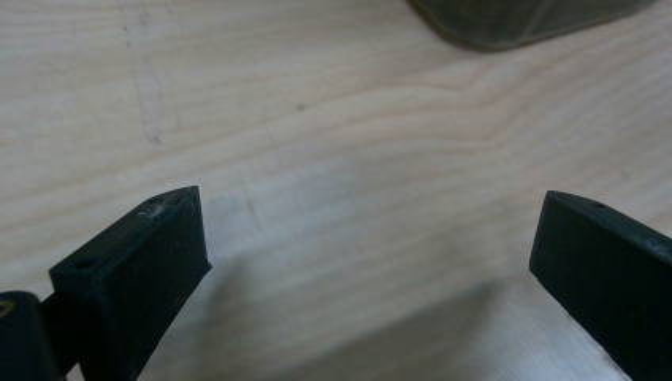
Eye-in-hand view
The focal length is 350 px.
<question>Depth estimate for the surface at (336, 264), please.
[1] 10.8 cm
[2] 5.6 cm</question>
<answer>1</answer>
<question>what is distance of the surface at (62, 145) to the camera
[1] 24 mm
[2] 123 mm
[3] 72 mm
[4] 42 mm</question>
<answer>2</answer>
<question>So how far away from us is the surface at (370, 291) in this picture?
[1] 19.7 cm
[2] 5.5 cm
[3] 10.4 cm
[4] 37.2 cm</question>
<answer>3</answer>
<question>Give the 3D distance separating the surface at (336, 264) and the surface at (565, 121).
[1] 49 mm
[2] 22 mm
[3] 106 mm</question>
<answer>3</answer>
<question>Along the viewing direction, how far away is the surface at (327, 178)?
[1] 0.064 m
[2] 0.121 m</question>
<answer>2</answer>
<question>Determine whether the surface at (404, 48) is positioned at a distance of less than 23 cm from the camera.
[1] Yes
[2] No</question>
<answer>1</answer>
